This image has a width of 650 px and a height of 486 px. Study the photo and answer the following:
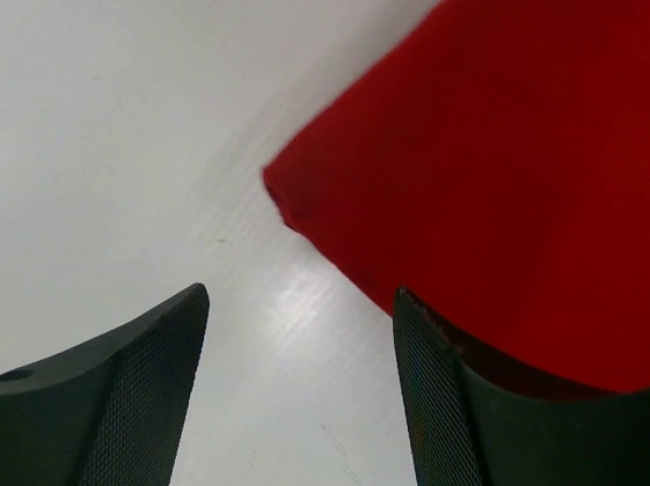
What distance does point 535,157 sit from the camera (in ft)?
0.66

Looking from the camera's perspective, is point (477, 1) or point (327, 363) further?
point (327, 363)

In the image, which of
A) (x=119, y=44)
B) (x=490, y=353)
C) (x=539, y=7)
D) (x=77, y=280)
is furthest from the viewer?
(x=77, y=280)

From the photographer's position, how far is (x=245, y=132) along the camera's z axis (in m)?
0.23

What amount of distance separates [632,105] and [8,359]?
37.0 cm

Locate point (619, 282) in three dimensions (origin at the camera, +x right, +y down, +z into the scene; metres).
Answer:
(0.131, 0.018, 0.203)

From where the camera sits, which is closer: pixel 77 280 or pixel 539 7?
pixel 539 7

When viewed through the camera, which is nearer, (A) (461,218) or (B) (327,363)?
(A) (461,218)

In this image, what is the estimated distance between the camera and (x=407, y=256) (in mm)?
217

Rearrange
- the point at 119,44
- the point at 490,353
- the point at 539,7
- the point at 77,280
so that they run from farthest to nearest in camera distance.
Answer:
the point at 77,280, the point at 119,44, the point at 539,7, the point at 490,353

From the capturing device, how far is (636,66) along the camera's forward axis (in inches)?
7.47

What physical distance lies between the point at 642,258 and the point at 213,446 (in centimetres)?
24.7

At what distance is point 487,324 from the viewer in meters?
0.21

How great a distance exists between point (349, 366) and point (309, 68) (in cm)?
15.3

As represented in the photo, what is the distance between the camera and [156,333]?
0.10 meters

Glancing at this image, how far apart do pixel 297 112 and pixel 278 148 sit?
0.02m

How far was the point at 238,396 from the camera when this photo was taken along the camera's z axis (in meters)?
0.26

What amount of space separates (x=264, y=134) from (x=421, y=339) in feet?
0.50

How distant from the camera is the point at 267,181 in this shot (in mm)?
223

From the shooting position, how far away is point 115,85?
0.765 ft

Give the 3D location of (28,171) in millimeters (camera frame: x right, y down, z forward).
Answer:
(-169, -41, 253)

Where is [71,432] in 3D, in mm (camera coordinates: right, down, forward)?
(-38, 28, 66)
